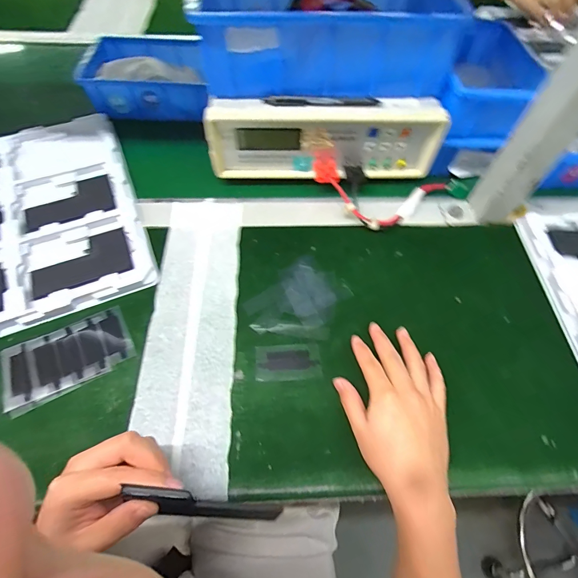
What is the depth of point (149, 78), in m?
0.513
